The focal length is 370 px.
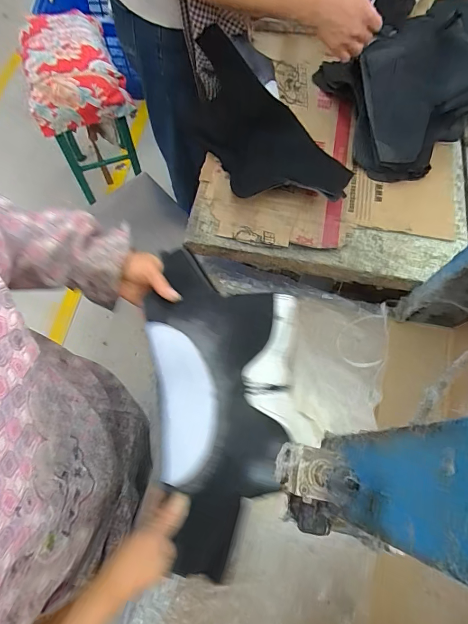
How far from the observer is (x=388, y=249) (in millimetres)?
674

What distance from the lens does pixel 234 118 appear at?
27.98 inches

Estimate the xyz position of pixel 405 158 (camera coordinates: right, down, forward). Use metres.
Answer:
(0.328, -0.294, 0.709)

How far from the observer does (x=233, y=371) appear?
46.9cm

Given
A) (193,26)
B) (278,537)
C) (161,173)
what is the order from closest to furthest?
(278,537), (193,26), (161,173)

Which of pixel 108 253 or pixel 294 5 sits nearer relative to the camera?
pixel 108 253

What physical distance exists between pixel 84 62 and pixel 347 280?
106.3 centimetres

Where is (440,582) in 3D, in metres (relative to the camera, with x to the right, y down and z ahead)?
(0.292, 0.382, 0.516)

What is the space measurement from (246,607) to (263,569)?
5.4 centimetres

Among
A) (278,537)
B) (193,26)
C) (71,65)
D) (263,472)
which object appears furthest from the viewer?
(71,65)

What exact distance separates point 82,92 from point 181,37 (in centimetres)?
48.9

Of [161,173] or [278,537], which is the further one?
[161,173]

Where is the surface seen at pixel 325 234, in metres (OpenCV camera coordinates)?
(0.167, -0.141, 0.671)

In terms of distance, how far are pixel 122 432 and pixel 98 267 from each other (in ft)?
0.968

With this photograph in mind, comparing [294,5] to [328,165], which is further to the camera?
[328,165]

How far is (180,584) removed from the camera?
0.553m

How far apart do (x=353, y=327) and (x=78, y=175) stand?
3.647 feet

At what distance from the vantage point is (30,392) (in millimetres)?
291

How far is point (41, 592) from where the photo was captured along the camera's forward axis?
0.287 metres

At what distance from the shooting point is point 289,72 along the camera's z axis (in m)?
0.842

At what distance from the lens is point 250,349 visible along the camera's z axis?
18.90 inches

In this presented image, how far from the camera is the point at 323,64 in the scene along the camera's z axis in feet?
2.734

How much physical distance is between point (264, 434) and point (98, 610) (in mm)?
225
